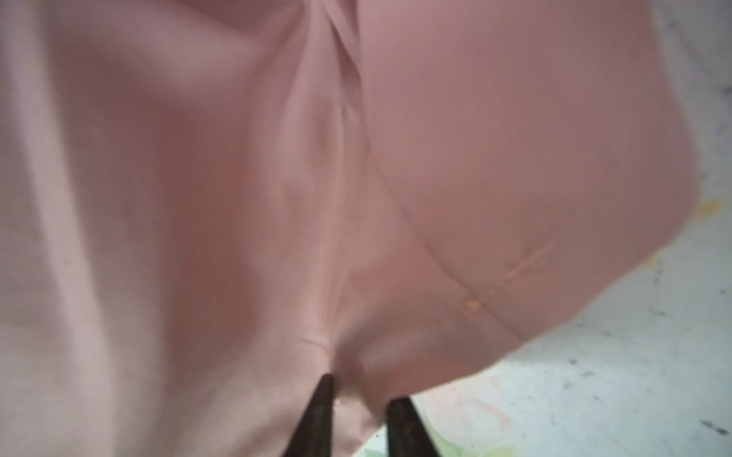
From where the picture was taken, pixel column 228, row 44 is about 82 mm away.
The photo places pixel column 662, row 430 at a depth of 91 mm.
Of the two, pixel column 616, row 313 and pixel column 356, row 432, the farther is pixel column 356, row 432.
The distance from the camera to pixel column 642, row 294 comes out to 80 mm.
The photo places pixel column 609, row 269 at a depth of 80 mm.
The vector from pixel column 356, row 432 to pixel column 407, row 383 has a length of 34 mm.
